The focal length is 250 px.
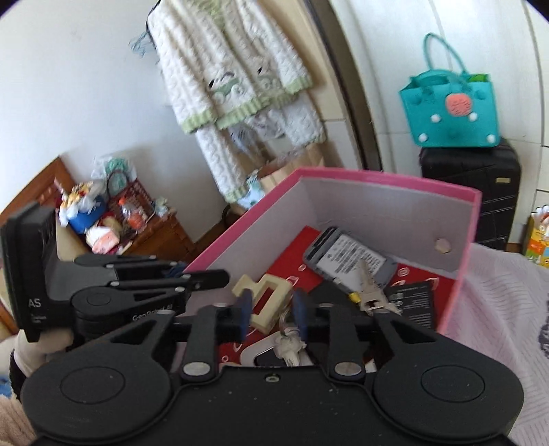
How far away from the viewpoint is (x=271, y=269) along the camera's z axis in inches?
11.69

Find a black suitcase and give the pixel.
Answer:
[480, 192]

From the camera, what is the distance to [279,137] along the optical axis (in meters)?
1.367

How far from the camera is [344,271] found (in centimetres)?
25.9

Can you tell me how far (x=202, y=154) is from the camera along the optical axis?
4.797ft

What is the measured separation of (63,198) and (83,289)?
120.1 cm

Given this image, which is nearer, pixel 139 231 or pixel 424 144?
pixel 424 144

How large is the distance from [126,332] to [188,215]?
60.09 inches

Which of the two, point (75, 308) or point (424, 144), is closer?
point (75, 308)

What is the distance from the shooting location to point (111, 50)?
884mm

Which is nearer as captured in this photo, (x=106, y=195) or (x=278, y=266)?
(x=278, y=266)

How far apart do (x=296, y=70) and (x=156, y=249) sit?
967 mm

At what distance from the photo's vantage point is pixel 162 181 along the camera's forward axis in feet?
4.417

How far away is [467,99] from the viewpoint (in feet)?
1.490

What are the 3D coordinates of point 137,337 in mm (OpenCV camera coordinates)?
(-46, 34, 74)

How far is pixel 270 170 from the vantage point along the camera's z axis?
1.185 m

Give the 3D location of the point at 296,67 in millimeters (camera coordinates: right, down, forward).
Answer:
(99, -691, 854)

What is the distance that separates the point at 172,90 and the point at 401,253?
2.843ft
